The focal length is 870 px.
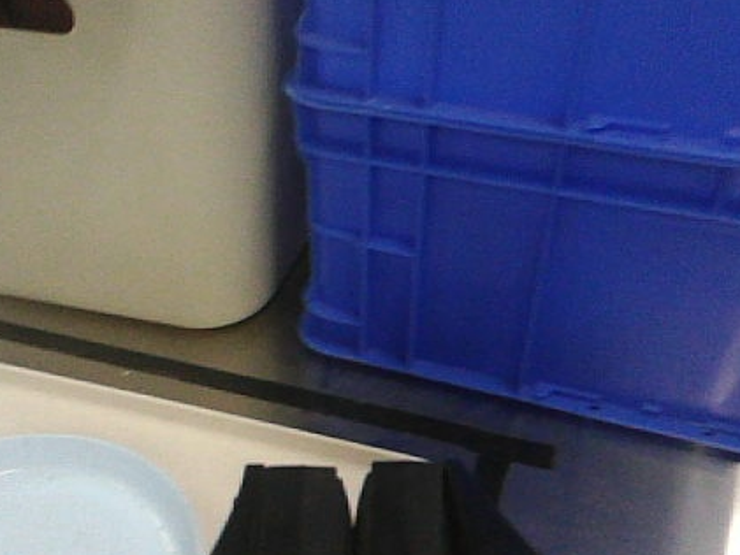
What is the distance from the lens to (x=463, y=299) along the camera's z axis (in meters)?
0.461

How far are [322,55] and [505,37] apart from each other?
0.088 meters

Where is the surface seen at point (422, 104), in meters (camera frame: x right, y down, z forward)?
(0.025, -0.081, 0.412)

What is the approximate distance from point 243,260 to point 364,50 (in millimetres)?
157

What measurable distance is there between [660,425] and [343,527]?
0.394 m

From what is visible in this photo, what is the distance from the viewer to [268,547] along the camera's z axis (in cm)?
9.3

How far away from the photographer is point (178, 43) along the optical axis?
42.0 centimetres

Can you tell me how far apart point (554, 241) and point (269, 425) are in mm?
172

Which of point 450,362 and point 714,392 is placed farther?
point 450,362

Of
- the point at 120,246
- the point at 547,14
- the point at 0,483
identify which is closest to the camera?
the point at 547,14

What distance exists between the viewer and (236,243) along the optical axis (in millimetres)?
498

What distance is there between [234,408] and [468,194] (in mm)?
176

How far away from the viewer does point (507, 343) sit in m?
0.468

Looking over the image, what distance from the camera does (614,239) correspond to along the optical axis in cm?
41.4

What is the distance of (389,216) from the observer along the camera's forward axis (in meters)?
0.450

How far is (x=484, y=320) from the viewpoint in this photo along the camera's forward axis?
464 millimetres

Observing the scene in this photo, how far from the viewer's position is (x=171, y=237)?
49.2 cm

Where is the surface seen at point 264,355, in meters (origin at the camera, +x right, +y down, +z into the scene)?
(-0.063, 0.047, 0.516)

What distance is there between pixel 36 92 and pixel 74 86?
0.96 inches

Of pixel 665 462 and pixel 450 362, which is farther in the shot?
pixel 450 362

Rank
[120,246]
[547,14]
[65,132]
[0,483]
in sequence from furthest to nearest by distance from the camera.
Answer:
1. [120,246]
2. [65,132]
3. [0,483]
4. [547,14]

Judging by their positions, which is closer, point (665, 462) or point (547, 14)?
point (547, 14)

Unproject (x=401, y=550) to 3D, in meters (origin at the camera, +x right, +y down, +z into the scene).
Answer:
(0.003, 0.030, 0.095)
